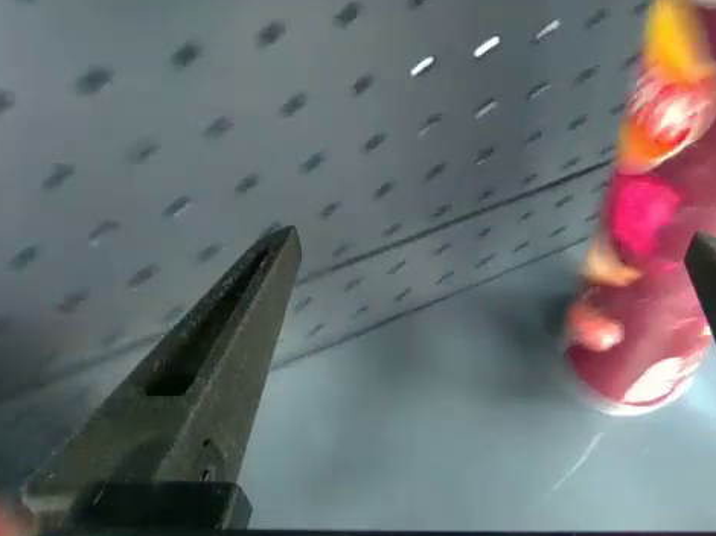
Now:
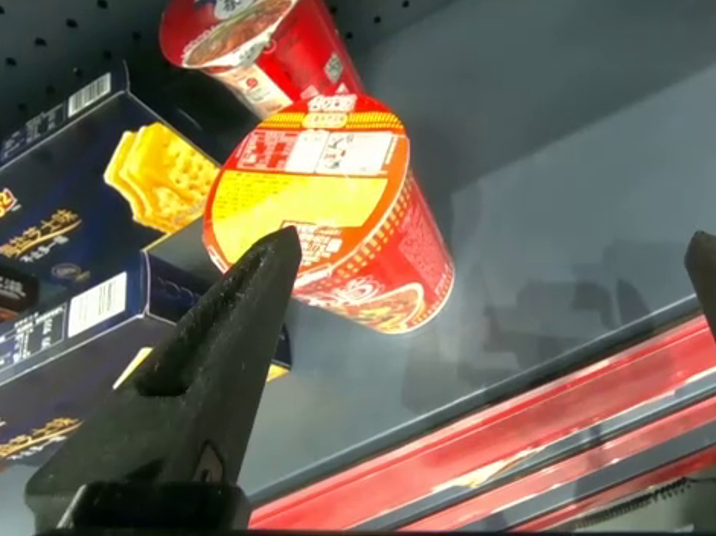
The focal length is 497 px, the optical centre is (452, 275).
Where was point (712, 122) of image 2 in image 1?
out of view
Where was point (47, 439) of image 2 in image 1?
out of view
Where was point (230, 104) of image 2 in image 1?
out of view
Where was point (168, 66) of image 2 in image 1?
out of view
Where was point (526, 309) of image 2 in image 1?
out of view
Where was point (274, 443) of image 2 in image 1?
out of view
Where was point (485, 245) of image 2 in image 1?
out of view
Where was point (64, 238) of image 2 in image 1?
out of view
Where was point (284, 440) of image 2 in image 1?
out of view
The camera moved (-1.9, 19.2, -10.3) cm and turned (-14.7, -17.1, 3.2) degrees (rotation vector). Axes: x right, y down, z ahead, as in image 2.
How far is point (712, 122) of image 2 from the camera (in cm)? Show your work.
Match in image 1: out of view, so can't triangulate
Estimated depth ~ 27.7 cm
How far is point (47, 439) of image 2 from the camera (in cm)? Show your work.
Match in image 1: out of view, so can't triangulate
Estimated depth ~ 26.2 cm
